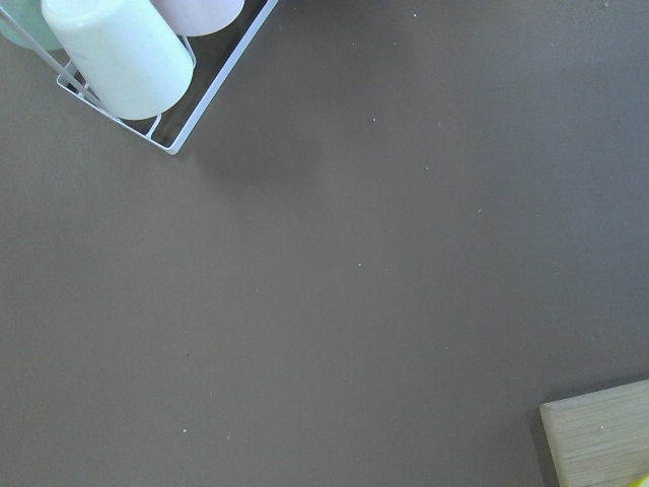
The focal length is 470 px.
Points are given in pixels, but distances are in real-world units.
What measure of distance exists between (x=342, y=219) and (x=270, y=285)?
0.087m

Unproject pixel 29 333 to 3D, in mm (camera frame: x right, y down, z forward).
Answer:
(-263, 78, 420)

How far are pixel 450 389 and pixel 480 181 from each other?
0.606 feet

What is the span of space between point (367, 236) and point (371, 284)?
0.140 ft

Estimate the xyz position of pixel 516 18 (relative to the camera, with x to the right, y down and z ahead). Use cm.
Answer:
(18.2, -21.6, 44.7)

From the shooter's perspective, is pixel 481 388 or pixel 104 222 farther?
pixel 104 222

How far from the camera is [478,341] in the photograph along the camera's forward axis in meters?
0.404

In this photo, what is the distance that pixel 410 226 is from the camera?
1.383 feet

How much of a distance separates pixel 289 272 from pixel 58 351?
0.708ft

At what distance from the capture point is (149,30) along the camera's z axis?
1.013 feet

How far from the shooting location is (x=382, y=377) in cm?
40.3

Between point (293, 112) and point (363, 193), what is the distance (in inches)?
4.01

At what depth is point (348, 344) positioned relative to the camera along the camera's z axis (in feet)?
1.338

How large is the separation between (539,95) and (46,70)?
472mm

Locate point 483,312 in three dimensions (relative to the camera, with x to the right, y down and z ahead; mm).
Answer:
(137, 58, 408)

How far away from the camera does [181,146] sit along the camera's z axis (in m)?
0.441

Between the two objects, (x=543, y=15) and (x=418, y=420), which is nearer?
(x=418, y=420)

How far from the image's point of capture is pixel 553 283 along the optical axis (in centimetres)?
41.0

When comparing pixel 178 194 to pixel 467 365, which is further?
pixel 178 194

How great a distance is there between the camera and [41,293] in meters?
0.425

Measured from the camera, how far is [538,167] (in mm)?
425
